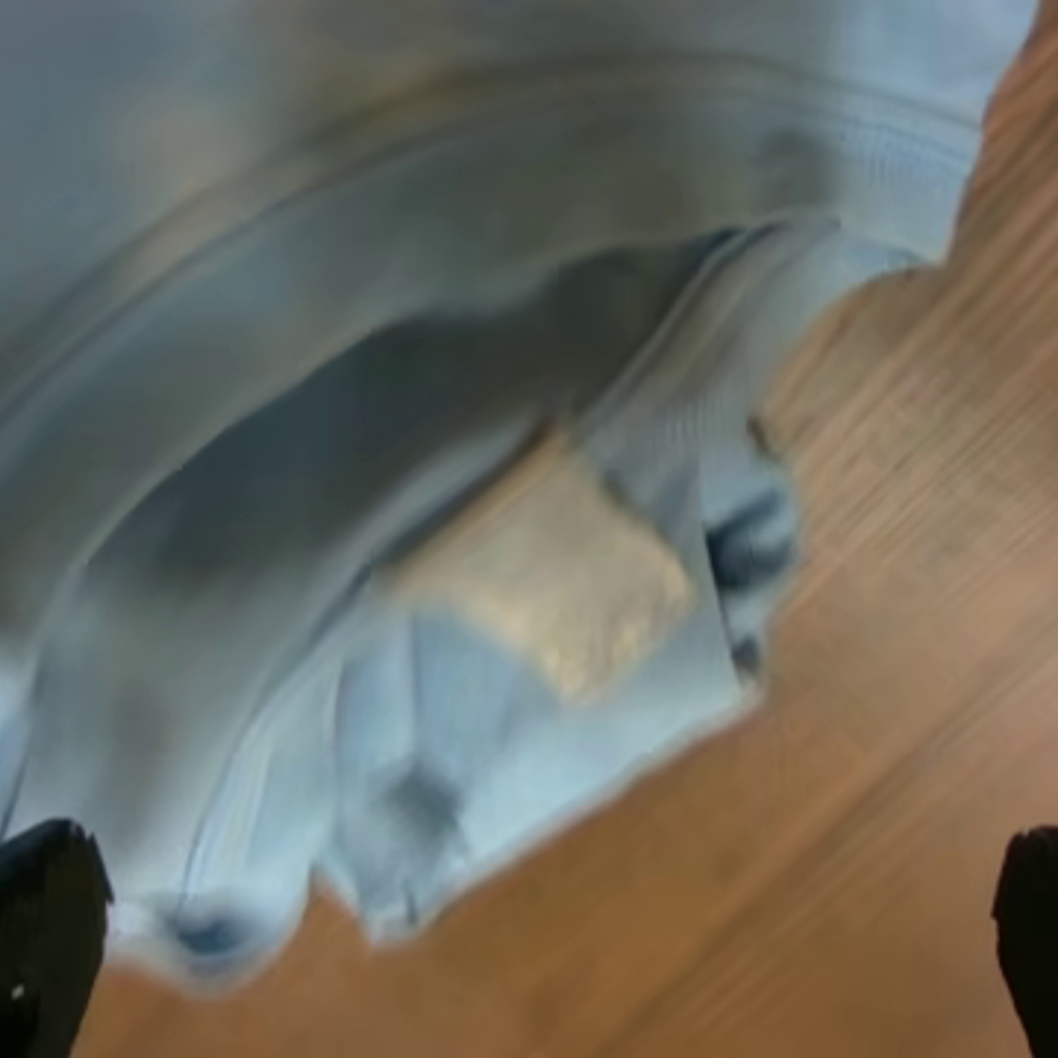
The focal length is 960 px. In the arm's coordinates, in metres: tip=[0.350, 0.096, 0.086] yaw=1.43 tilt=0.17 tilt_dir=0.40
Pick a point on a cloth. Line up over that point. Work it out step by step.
Cloth: at (130, 289)
Going straight down, the gripper lands at: (507, 444)
Gap right in the image ≈ -0.059 m
Gap up in the image ≈ 0.031 m
Image right, in the arm's axes = (cos(yaw), sin(yaw)) = (cos(1.43), sin(1.43)) = (0.140, 0.990)
Image up, in the arm's axes = (-sin(yaw), cos(yaw)) = (-0.990, 0.140)
Move = gap right × image right + gap up × image up = -0.059 × (0.140, 0.990) + 0.031 × (-0.990, 0.140) = (-0.039, -0.054) m
Target = tip + move = (0.350, 0.096) + (-0.039, -0.054) = (0.311, 0.042) m
Distance to move = √((-0.039)² + (-0.054)²) = 0.067 m
Lined up before the move (within 0.02 m)? 0.067 ≥ 0.02, so no
